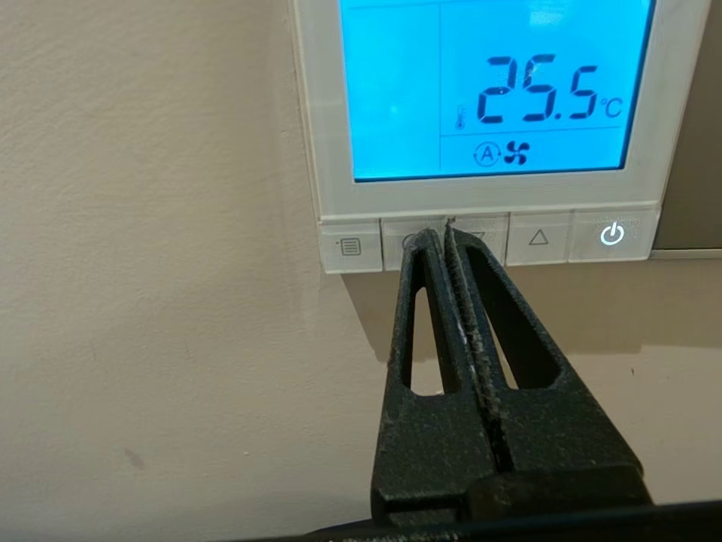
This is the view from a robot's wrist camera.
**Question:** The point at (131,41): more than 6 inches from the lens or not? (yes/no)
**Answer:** no

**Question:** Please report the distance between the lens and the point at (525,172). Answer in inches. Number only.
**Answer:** 4.3

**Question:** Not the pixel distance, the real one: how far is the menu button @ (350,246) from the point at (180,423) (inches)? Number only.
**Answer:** 4.0

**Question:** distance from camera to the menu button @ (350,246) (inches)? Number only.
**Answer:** 4.7

